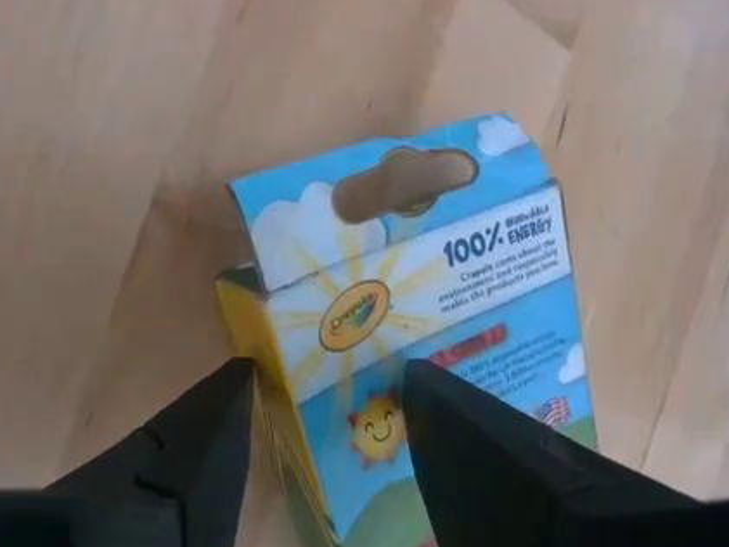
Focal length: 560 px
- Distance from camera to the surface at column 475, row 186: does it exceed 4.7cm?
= yep
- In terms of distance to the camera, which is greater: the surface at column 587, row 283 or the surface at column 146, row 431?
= surface at column 587, row 283
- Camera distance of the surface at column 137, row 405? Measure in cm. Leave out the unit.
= 10.6
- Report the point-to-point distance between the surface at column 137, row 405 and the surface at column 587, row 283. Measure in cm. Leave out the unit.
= 13.2
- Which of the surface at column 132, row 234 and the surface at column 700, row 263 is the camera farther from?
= surface at column 700, row 263
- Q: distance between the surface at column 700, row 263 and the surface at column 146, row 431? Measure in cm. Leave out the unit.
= 19.8
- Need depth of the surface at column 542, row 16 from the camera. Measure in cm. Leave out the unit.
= 15.4
